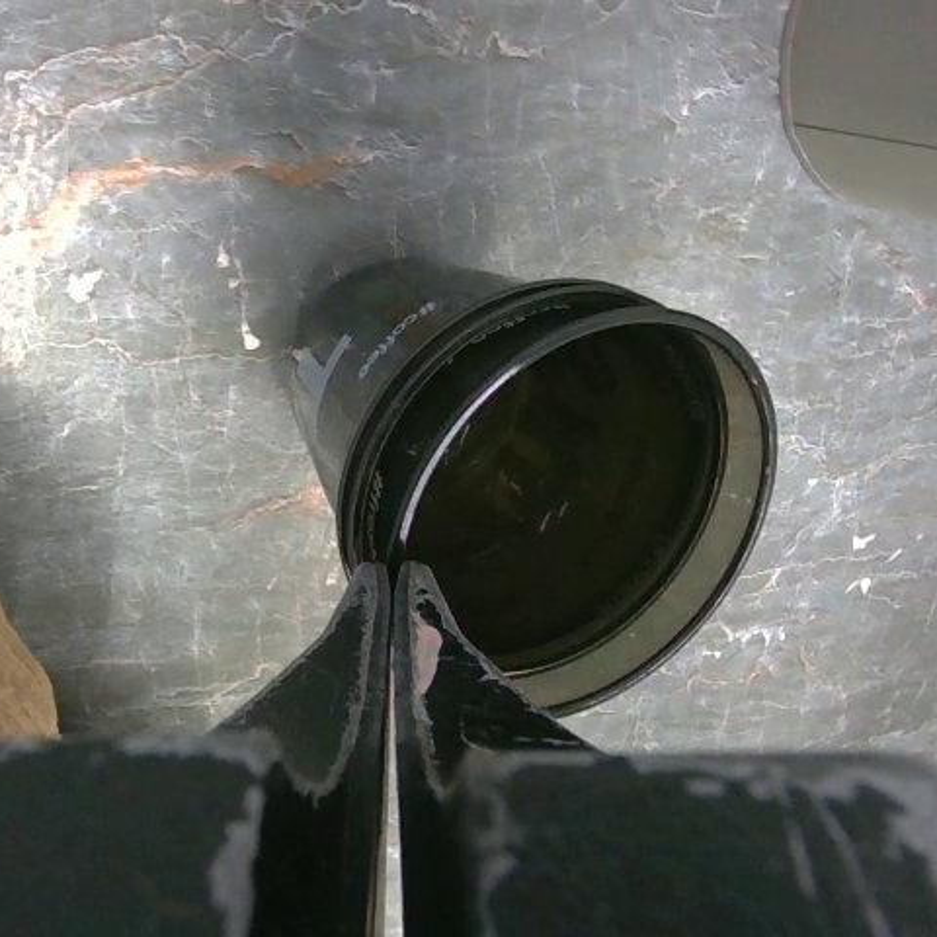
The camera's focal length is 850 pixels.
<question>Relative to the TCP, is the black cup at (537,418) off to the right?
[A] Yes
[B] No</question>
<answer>A</answer>
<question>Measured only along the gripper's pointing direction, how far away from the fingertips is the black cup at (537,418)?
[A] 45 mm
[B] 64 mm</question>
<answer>B</answer>
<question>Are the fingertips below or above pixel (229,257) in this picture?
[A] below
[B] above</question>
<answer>A</answer>
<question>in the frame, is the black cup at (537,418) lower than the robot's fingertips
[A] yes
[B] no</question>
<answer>B</answer>
